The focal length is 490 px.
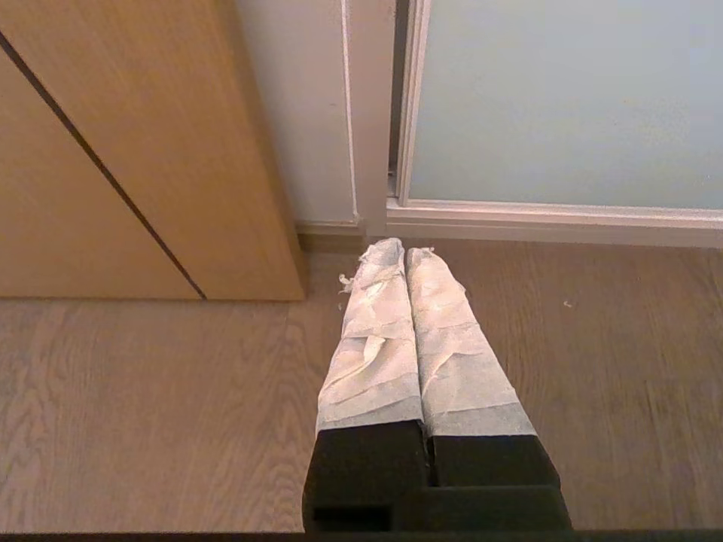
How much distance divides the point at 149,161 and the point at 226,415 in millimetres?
400

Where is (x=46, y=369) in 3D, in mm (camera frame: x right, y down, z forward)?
(-475, 148, 721)

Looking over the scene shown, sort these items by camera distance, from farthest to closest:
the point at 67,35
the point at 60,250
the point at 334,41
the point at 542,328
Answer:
the point at 542,328, the point at 60,250, the point at 334,41, the point at 67,35

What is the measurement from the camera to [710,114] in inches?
22.09

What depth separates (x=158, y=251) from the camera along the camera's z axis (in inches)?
23.10

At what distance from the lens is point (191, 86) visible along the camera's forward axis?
355 mm

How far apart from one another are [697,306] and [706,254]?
0.318 feet

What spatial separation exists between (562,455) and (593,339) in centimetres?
18.2

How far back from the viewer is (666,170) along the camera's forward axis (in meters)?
0.655

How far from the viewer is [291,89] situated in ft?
1.685

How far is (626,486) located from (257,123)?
648mm

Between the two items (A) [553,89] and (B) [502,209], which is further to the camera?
(B) [502,209]

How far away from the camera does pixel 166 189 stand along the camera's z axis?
473mm

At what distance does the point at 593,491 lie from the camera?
0.644 m

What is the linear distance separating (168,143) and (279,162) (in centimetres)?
22.5

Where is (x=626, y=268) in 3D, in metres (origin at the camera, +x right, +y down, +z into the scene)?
(0.426, -0.004, 0.786)

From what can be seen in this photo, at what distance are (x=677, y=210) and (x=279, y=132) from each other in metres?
0.605

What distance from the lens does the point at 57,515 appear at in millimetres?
638

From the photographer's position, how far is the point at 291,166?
2.077 feet

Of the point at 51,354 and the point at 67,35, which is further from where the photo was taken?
the point at 51,354

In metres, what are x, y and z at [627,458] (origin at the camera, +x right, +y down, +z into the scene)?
(0.363, 0.255, 0.662)

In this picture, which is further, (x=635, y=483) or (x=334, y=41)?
(x=635, y=483)

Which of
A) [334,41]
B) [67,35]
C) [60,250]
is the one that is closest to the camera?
[67,35]
